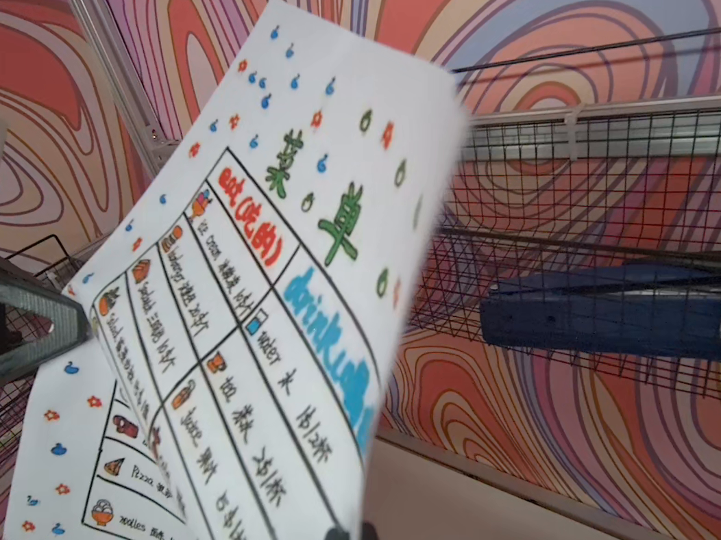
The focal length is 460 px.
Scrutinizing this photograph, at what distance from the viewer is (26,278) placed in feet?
0.756

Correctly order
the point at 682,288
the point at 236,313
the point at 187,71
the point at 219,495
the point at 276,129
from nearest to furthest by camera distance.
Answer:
the point at 219,495 → the point at 236,313 → the point at 276,129 → the point at 682,288 → the point at 187,71

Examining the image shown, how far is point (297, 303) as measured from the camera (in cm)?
14.5

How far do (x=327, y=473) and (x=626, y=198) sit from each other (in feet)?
1.316

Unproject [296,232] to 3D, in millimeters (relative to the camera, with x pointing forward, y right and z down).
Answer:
(159, -22, -12)

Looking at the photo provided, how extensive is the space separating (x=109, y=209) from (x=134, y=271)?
22.68 inches

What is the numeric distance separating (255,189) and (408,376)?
1.844ft

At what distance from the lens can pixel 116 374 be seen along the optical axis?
19.8cm

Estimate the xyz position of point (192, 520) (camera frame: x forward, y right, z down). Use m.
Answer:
(0.136, -0.051, 0.071)

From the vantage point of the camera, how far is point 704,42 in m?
0.332

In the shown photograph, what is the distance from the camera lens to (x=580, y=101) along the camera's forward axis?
0.396m

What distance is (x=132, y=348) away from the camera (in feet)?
0.637

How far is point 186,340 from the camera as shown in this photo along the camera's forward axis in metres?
0.177

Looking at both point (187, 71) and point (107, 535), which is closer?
point (107, 535)

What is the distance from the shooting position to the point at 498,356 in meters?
0.585

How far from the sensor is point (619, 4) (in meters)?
0.350

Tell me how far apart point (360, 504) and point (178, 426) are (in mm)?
88

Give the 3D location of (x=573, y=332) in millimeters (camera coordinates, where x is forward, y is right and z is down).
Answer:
(291, 134, 38)

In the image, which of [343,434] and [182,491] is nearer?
[343,434]

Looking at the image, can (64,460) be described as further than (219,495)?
Yes

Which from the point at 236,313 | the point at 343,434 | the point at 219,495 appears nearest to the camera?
the point at 343,434

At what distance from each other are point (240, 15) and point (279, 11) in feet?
1.294

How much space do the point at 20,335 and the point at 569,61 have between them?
429 millimetres
